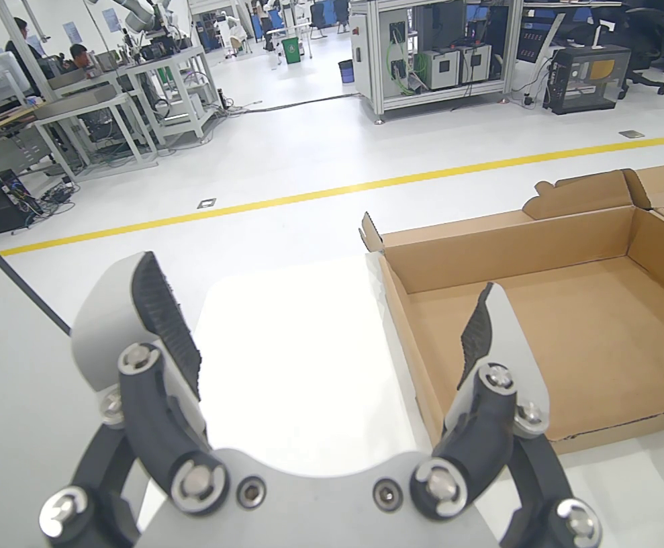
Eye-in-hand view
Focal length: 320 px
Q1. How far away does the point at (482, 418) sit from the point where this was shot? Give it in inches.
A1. I'd estimate 2.9 inches.

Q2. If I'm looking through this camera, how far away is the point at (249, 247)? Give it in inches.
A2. Roughly 70.4 inches from the viewpoint.

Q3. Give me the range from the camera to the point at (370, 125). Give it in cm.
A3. It's 288.6 centimeters away.

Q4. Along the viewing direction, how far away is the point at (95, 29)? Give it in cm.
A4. The depth is 383.5 centimeters.

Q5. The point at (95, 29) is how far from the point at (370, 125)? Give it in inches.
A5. Around 160.5 inches.

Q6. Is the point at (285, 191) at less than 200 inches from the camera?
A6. yes

